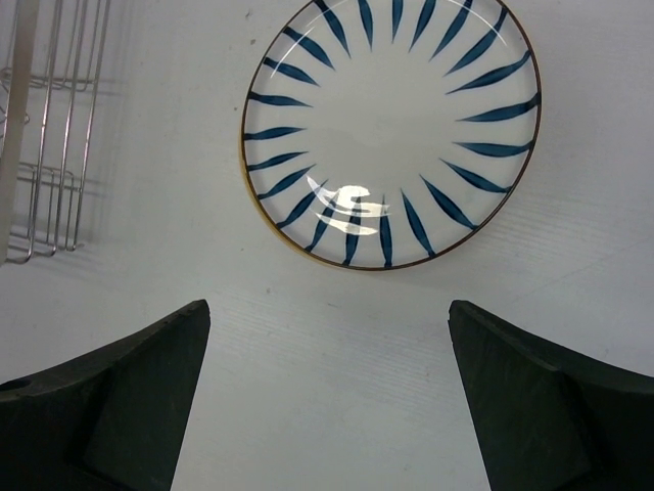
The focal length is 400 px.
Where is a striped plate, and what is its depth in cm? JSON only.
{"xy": [393, 134], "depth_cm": 27.7}
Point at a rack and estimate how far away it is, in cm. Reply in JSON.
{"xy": [50, 123], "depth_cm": 45.1}
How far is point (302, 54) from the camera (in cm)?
28.8
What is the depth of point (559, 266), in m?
0.294
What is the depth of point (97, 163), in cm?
43.0
